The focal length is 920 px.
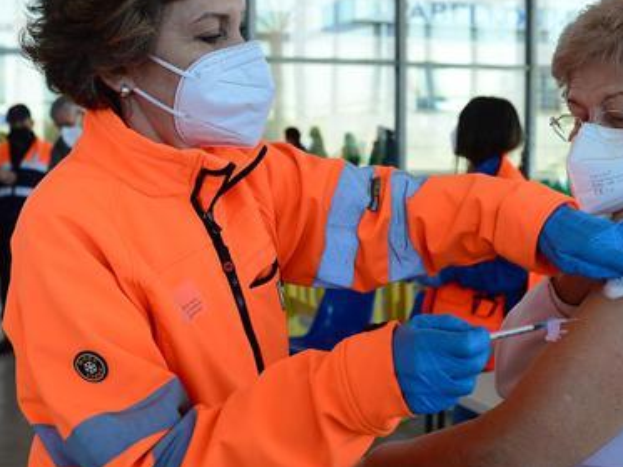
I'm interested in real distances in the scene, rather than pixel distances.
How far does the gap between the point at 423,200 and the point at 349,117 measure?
839 centimetres

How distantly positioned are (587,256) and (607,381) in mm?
153

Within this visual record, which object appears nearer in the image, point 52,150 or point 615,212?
point 615,212

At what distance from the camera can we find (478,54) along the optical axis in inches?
397

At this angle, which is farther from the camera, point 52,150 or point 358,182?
point 52,150

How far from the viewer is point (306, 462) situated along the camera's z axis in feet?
2.88

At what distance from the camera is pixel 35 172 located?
5.74 m

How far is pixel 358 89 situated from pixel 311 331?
5.71 meters

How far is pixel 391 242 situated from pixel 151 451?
22.3 inches

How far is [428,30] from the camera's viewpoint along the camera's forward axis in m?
9.81

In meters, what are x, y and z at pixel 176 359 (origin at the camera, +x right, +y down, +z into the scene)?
(-0.15, 0.14, 1.06)

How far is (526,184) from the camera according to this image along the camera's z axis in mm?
1333

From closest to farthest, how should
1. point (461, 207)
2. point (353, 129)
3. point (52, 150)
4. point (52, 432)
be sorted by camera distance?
point (52, 432) < point (461, 207) < point (52, 150) < point (353, 129)

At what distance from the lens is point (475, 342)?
870 millimetres

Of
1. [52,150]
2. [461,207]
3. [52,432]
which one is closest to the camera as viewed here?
[52,432]

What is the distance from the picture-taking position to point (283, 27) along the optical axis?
935 cm

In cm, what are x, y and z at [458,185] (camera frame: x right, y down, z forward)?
(22, -7, 138)

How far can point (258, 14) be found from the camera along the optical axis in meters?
9.24

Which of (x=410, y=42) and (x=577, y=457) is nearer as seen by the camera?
(x=577, y=457)

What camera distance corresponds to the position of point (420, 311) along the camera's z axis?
3895mm

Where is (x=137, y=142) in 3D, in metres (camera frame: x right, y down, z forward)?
(-0.21, -0.11, 1.12)

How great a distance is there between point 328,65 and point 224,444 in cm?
885

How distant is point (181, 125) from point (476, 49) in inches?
365
